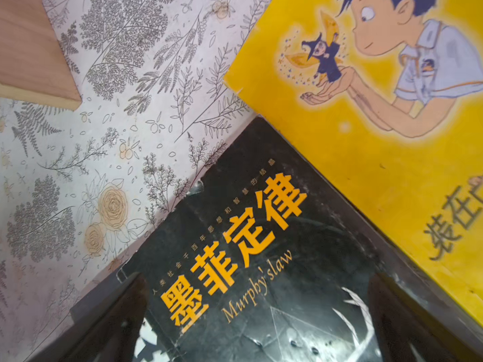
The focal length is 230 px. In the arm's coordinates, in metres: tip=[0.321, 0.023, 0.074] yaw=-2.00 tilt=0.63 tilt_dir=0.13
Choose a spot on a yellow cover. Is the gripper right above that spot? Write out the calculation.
Yellow cover: at (423, 89)
Spot straight below the gripper: (286, 251)
Offset right in the image ≈ 0.075 m
Offset up in the image ≈ 0.087 m
Image right, in the arm's axes = (cos(yaw), sin(yaw)) = (cos(-2.00), sin(-2.00)) = (-0.416, -0.909)
Image up, in the arm's axes = (-sin(yaw), cos(yaw)) = (0.909, -0.416)
Move = offset right × image right + offset up × image up = 0.075 × (-0.416, -0.909) + 0.087 × (0.909, -0.416) = (0.048, -0.104) m
Goal = tip + move = (0.321, 0.023) + (0.048, -0.104) = (0.369, -0.081) m
Distance to move = √(0.048² + (-0.104)²) = 0.115 m
Lined up (within 0.02 m)? 0.115 ≥ 0.02, so no
